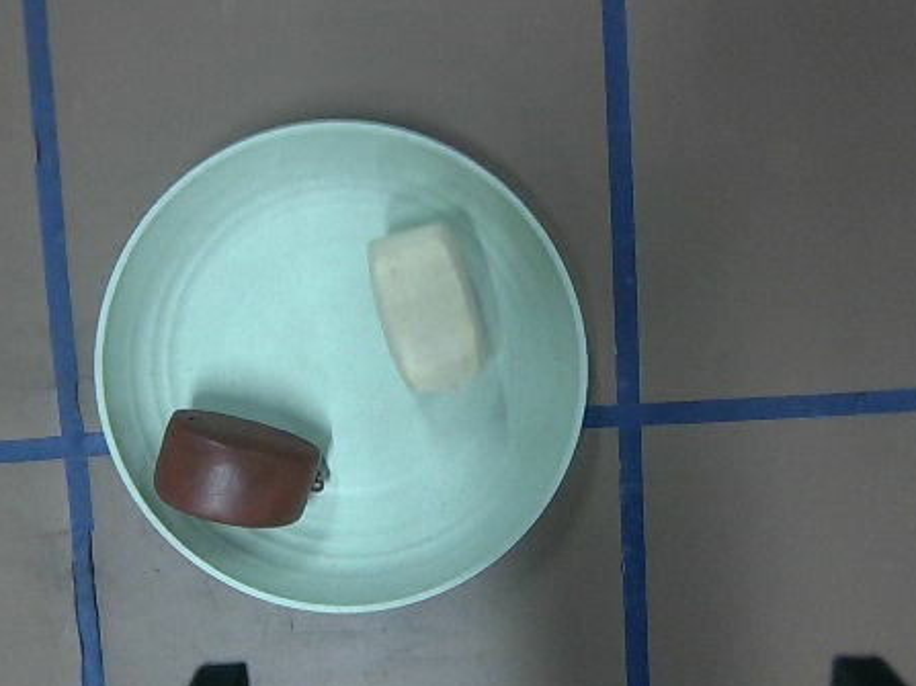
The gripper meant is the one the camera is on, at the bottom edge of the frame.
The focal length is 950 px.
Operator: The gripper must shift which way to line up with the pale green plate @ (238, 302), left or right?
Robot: Left
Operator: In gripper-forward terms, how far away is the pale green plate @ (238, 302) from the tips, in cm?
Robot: 25.1 cm
